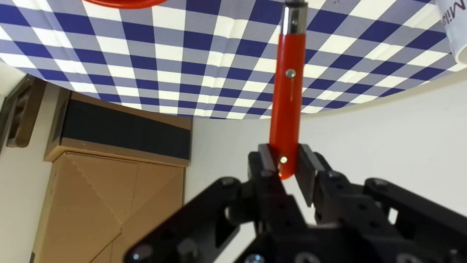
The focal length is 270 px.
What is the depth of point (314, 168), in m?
0.136
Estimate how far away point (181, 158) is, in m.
1.257
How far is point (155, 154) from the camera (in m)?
1.172
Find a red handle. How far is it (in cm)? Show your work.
Position in the image: (290, 48)
Opposite edges: (272, 105), (300, 107)
Size in the image = sqrt((300 - 272)**2 + (107 - 105)**2) = 28 px
Physical size ~ 1.6 cm
Distance = focal length * physical size / size in the image = 270 * 1.6 / 28 = 15.4 cm
